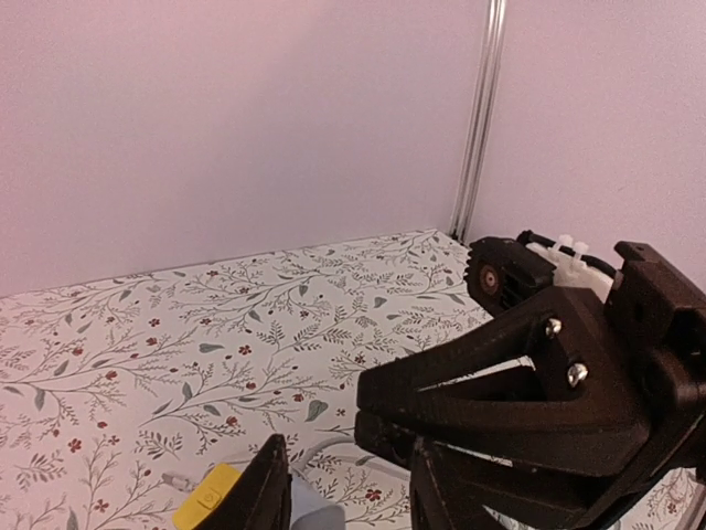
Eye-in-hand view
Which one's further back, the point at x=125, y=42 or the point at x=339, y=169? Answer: For the point at x=125, y=42 versus the point at x=339, y=169, the deeper object is the point at x=339, y=169.
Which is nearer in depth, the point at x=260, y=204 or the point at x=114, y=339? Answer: Weighing the point at x=260, y=204 against the point at x=114, y=339 for camera distance, the nearer is the point at x=114, y=339.
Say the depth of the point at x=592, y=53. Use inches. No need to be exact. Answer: The point at x=592, y=53 appears at a camera distance of 19 in.
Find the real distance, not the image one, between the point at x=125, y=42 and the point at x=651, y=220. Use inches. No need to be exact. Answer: Between the point at x=125, y=42 and the point at x=651, y=220, the distance is 32 in.
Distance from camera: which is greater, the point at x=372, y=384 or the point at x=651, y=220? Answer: Between the point at x=372, y=384 and the point at x=651, y=220, the object deeper in the scene is the point at x=651, y=220.
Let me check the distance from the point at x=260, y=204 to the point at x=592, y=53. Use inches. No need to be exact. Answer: The real-world distance between the point at x=260, y=204 and the point at x=592, y=53 is approximately 25 in.
